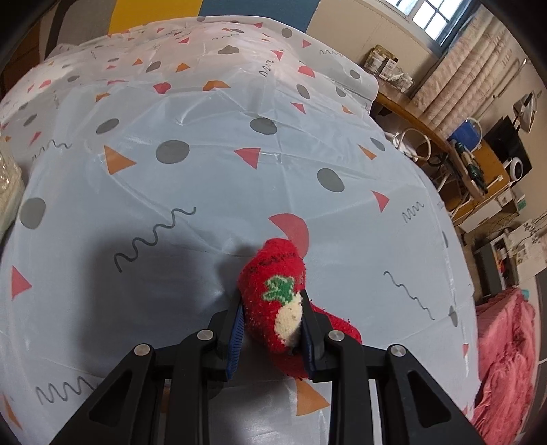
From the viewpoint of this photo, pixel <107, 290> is 10.0 centimetres away.
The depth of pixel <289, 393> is 10.5 centimetres.
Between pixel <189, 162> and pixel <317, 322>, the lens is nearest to pixel <317, 322>.
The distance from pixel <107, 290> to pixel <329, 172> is 22.1 centimetres.
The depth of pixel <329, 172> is 20.6 centimetres.
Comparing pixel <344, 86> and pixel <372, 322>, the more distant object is pixel <344, 86>.
